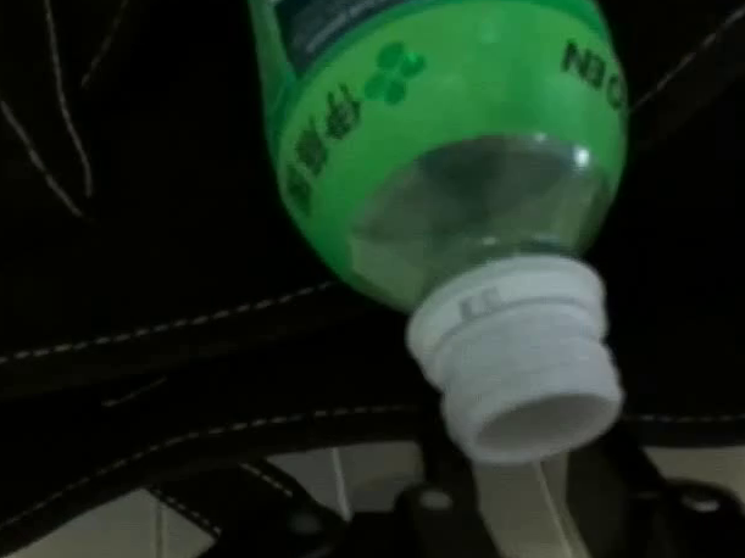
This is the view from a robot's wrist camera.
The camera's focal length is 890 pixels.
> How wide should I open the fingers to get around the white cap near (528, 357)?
about 2.7 centimeters
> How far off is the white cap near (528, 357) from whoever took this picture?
about 12.9 centimeters
